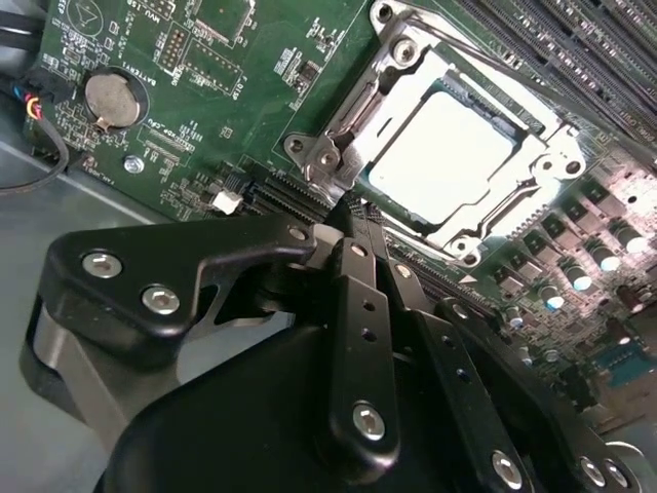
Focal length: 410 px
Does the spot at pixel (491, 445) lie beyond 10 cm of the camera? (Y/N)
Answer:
N
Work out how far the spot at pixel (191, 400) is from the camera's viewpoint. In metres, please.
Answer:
Somewhere near 0.061 m.
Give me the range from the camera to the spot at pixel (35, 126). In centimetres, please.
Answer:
I'd say 16.3 cm.
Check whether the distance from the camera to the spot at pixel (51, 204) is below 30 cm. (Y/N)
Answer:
Y
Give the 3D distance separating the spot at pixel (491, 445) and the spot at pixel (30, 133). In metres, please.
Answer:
Best guess: 0.193 m.
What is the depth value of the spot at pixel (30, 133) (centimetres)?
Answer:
Estimated at 16.4 cm.
